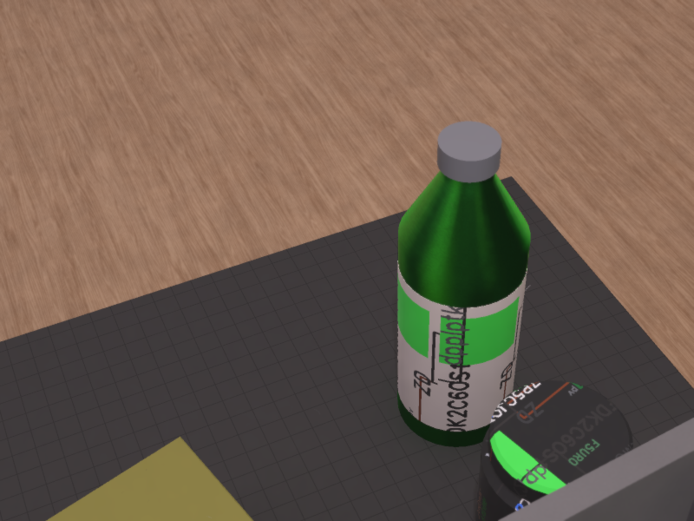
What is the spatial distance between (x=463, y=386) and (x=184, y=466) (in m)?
0.154

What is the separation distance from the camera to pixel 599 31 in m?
2.554

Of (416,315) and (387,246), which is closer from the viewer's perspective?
(416,315)

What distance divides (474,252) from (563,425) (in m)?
0.092

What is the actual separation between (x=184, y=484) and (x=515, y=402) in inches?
6.62

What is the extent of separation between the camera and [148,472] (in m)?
0.552

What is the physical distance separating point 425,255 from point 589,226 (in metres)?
1.607

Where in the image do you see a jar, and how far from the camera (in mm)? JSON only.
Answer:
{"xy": [546, 444], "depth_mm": 504}

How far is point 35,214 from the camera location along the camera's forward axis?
85.18 inches

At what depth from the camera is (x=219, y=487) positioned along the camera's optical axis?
545mm

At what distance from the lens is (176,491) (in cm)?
54.4

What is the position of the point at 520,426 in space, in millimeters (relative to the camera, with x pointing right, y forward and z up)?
(80, 511, -77)

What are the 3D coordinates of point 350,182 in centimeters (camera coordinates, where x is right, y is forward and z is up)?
(0.6, 220.1, 15.5)

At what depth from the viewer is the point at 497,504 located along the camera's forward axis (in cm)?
51.4

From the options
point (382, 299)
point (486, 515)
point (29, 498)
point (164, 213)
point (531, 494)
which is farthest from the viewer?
point (164, 213)

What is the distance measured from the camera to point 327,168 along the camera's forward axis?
2.236 metres

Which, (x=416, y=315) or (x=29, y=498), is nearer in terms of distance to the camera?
(x=416, y=315)

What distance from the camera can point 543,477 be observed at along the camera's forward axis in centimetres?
49.1
